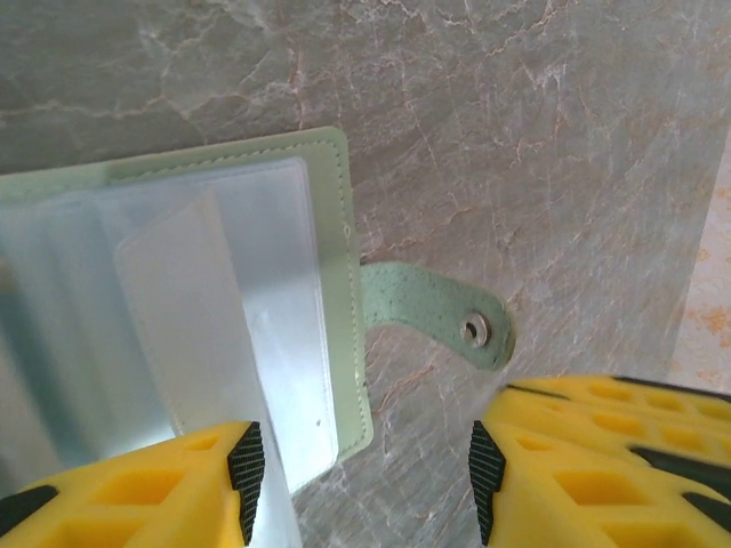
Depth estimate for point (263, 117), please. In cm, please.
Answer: Point (263, 117) has a depth from the camera of 10.6 cm.
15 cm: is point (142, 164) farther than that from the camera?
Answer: nope
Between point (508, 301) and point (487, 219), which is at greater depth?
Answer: Checking point (508, 301) against point (487, 219), the farther from the camera turns out to be point (508, 301).
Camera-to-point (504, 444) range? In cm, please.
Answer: Point (504, 444) is at a depth of 7.7 cm.
